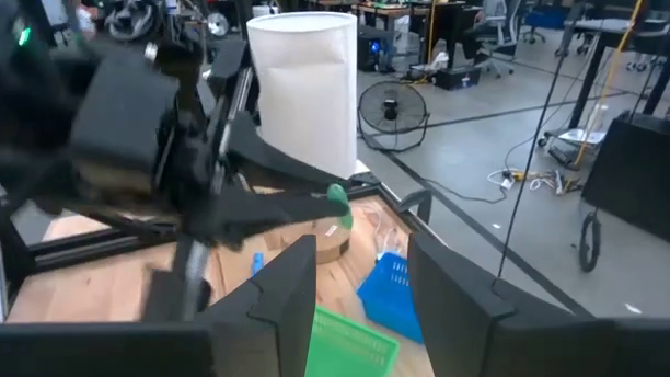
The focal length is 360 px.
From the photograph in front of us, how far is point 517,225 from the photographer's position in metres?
2.122

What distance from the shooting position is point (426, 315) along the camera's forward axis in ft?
0.294

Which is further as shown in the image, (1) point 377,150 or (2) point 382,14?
(2) point 382,14

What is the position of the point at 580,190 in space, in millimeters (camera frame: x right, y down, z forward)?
(1678, 12, 2415)

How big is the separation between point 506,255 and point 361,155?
141.3 cm

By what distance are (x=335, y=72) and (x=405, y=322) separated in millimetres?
367

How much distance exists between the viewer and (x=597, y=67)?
270.0cm

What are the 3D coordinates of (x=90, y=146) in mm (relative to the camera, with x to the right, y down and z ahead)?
(-104, -18, 147)

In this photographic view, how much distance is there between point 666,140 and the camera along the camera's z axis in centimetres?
183.8

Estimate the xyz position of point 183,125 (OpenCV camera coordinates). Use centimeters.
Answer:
(-8.5, -3.5, 19.7)

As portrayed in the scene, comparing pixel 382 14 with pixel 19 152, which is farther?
pixel 382 14

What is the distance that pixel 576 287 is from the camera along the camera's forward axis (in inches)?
66.82

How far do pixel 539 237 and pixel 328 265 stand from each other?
1812 millimetres

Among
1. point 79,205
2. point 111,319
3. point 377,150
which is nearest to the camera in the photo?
point 79,205

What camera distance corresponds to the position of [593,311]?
5.179 feet

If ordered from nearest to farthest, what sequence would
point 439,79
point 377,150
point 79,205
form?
point 79,205 < point 377,150 < point 439,79

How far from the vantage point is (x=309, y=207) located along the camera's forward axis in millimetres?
212

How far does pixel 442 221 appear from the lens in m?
2.172

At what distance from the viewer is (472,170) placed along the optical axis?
8.888ft

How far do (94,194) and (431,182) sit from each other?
98.98 inches

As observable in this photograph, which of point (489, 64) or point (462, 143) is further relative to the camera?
point (489, 64)

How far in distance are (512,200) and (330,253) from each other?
2.063m

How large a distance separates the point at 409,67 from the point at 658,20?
117.44 inches
